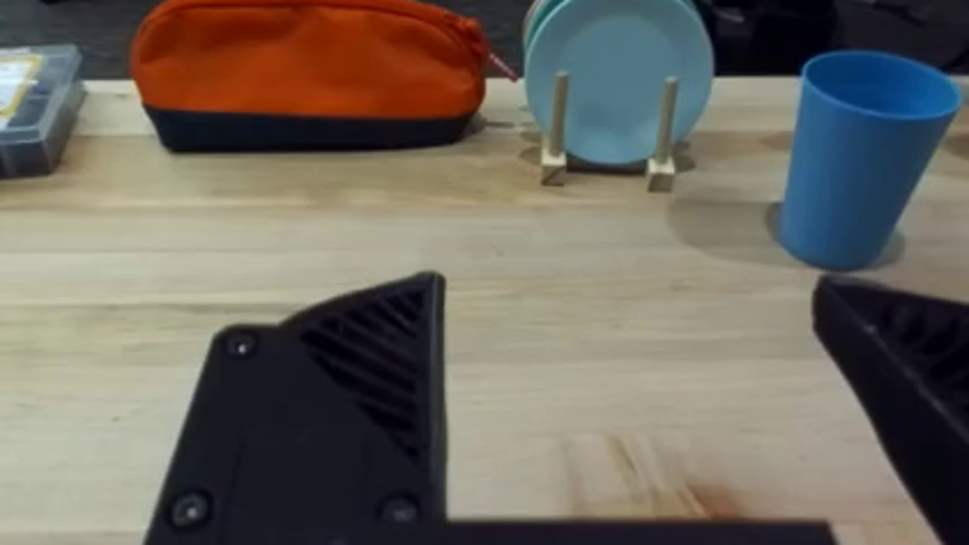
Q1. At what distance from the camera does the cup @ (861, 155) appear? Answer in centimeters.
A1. 42.0 cm, roughly.

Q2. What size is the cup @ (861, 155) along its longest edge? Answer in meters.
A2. 0.123 m.

